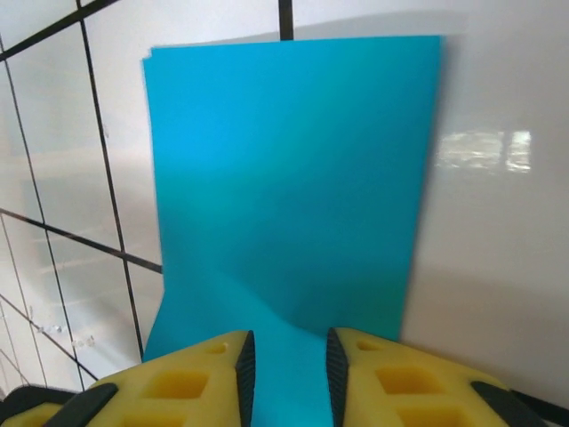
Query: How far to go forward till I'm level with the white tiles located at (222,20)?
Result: 3.8 cm
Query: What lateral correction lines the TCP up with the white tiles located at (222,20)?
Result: left 1.8 cm
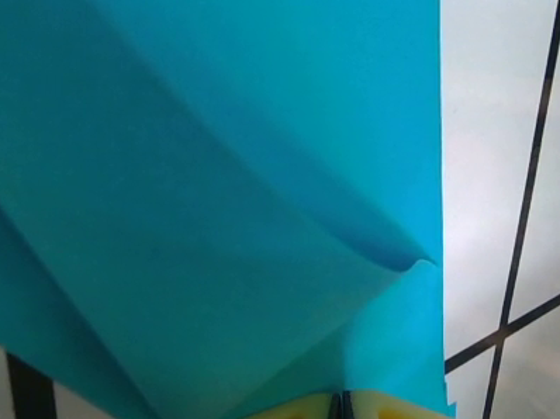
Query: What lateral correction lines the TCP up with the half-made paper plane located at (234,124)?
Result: left 1.3 cm
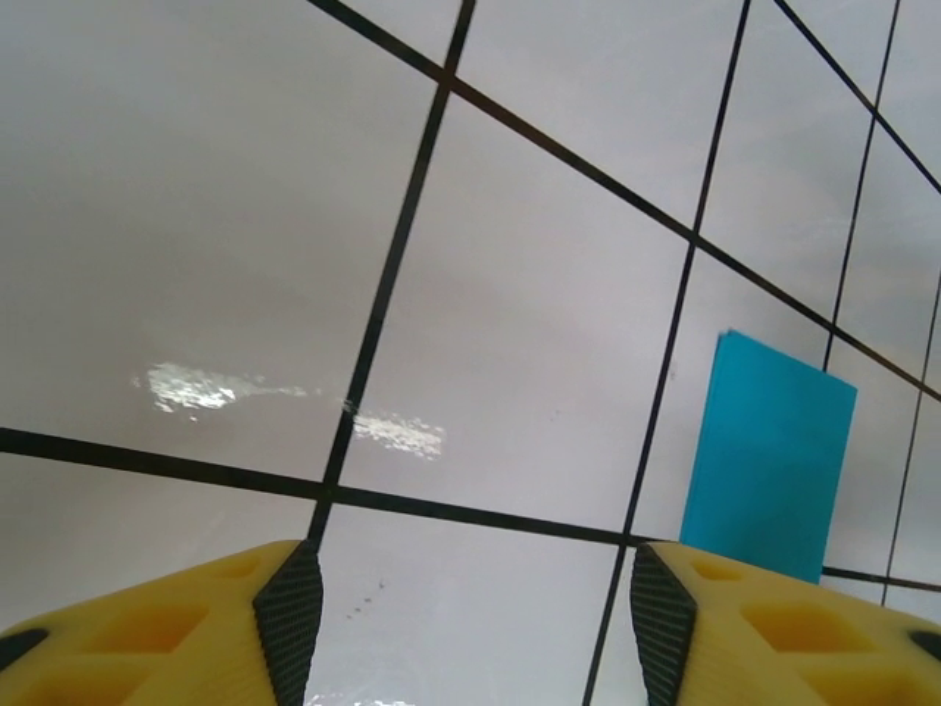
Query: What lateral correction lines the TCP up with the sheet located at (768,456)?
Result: right 11.3 cm
